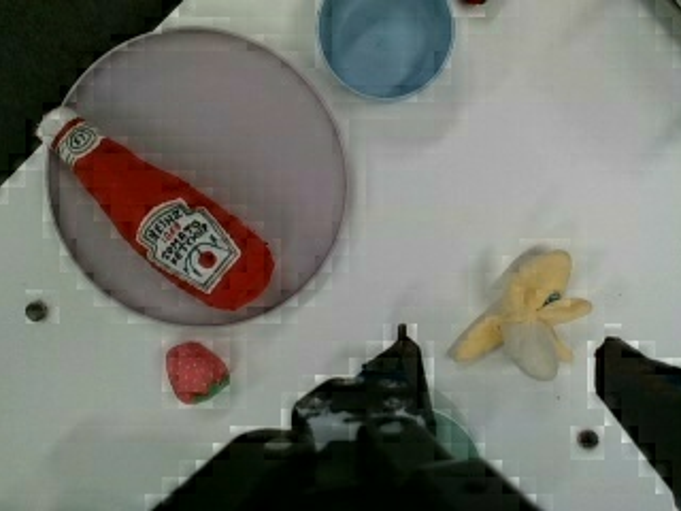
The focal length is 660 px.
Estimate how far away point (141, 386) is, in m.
0.569
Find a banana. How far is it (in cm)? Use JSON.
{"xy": [526, 311], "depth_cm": 56.5}
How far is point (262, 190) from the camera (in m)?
0.573
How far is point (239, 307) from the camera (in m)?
0.556
